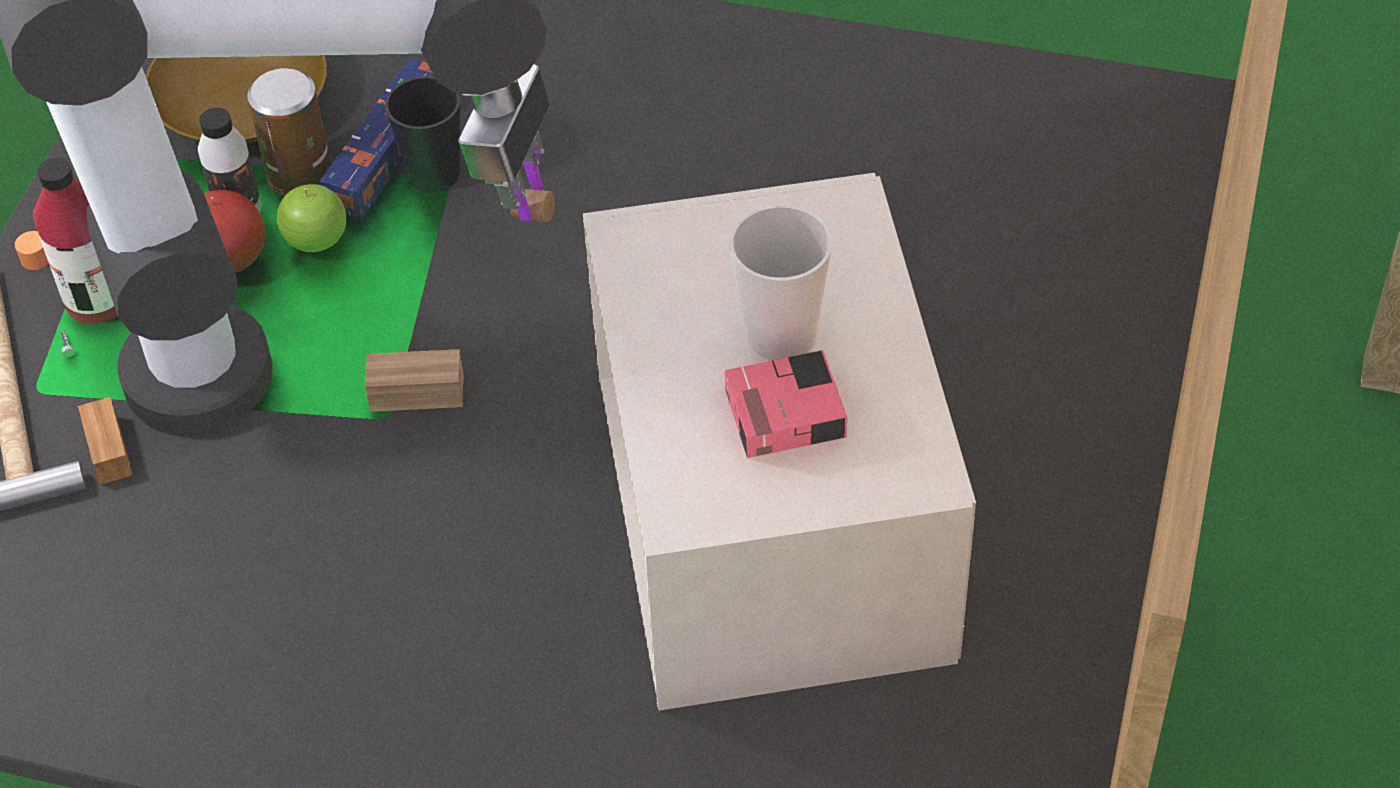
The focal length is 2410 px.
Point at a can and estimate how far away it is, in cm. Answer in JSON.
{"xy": [289, 129], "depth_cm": 235.5}
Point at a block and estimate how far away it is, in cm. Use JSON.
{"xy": [414, 380], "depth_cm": 222.9}
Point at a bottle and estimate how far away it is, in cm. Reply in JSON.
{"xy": [71, 244], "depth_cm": 224.7}
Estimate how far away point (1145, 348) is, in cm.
227.5
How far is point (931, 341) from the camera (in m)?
2.288
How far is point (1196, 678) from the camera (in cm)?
301.9
